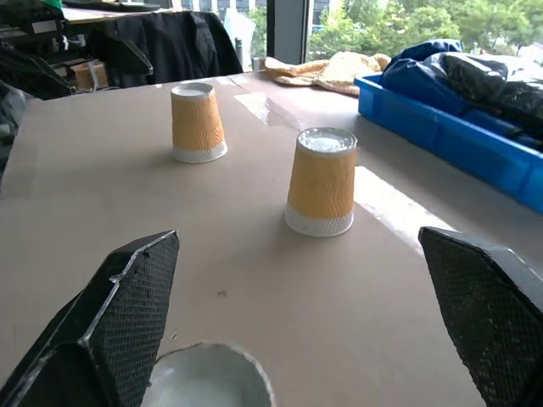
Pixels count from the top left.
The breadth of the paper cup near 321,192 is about 2.3 in.
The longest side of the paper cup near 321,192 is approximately 4.0 in.
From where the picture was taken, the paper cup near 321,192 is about 11.6 in away.
